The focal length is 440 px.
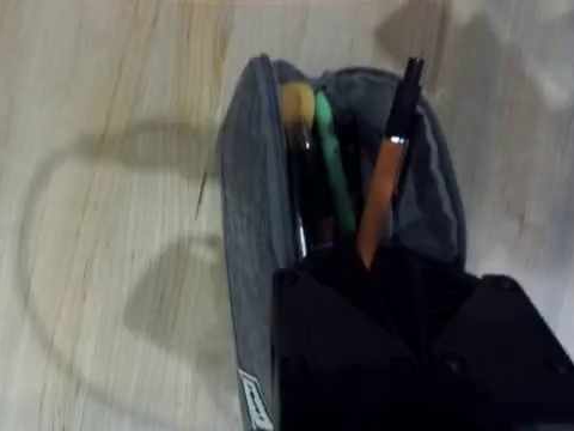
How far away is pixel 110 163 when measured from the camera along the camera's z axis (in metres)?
0.262

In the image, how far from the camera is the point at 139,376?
0.266 m

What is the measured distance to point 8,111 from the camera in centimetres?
25.4

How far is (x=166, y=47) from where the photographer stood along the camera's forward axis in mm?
266

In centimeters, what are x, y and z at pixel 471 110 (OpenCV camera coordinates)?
(11.9, -6.8, 29.1)

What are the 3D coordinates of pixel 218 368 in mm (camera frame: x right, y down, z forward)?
(-44, 96, 272)

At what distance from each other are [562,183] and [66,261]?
323 millimetres

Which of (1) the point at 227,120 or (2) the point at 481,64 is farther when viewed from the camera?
(2) the point at 481,64

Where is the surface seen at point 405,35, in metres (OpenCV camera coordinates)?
(0.076, -0.115, 0.285)

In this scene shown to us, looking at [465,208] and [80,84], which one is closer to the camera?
[80,84]

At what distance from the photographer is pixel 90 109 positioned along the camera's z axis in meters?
0.260

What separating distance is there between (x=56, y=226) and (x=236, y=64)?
0.489 feet

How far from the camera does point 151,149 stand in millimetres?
265

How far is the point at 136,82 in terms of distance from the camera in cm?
26.3

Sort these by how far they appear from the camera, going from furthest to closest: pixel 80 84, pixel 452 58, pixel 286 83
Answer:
pixel 452 58
pixel 80 84
pixel 286 83

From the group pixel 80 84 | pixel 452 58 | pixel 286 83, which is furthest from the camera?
pixel 452 58

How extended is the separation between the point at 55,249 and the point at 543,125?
0.322 meters

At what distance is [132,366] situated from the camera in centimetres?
26.5

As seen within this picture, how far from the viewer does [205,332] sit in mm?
271

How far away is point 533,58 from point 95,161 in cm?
29.0

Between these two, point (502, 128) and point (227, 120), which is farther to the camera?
point (502, 128)

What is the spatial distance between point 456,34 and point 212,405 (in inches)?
11.20

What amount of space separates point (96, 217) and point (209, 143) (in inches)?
3.28
